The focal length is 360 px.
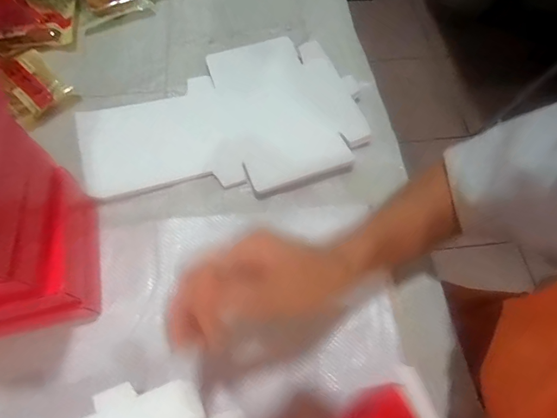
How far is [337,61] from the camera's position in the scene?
0.530m

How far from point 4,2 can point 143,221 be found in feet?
1.252

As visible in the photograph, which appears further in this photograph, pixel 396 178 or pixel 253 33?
pixel 253 33

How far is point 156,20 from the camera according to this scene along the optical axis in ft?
1.869

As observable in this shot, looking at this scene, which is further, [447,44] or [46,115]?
[447,44]

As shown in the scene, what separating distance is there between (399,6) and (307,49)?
1.487 meters

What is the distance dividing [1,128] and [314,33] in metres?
0.433

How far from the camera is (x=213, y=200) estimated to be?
43.2 cm

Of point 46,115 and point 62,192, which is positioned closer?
point 62,192

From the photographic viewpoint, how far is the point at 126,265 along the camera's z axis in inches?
15.56

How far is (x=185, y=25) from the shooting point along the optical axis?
566 mm

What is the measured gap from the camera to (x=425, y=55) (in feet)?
5.197

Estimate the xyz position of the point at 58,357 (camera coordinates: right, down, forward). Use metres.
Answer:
(-0.215, 0.145, 0.356)

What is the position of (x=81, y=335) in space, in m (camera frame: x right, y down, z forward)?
(-0.198, 0.127, 0.366)

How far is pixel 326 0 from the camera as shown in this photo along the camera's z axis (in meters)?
0.574

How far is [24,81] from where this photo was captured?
47.6cm

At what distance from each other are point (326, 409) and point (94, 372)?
0.725 feet

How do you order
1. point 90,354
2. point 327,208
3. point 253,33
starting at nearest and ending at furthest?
point 90,354 < point 327,208 < point 253,33

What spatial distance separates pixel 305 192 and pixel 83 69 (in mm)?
372

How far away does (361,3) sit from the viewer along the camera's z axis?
1678 mm

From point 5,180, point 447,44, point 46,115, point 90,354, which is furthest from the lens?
point 447,44

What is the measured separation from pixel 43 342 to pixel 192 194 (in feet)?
0.695

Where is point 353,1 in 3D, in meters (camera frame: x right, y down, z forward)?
(0.343, -0.951, 1.673)
